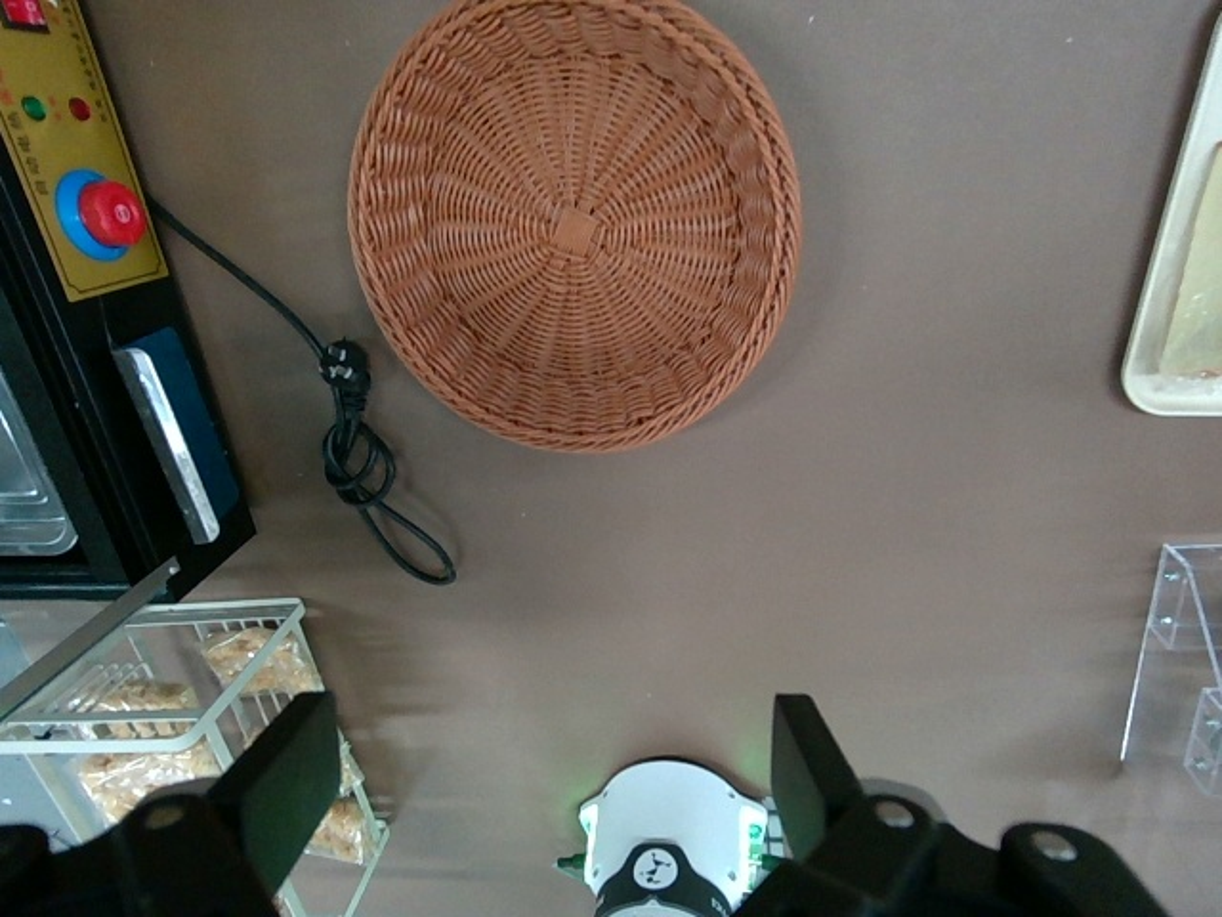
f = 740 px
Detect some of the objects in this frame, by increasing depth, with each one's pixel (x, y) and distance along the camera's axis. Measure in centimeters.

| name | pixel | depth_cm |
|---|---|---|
| round wicker basket | [575, 224] | 50.3 |
| white tray | [1148, 388] | 50.5 |
| black machine | [115, 463] | 50.8 |
| white wire basket | [65, 725] | 56.7 |
| clear acrylic stand | [1175, 709] | 62.0 |
| clear plastic food bag | [138, 696] | 63.3 |
| clear plastic food bag | [115, 784] | 66.8 |
| clear plastic food bag | [289, 671] | 68.6 |

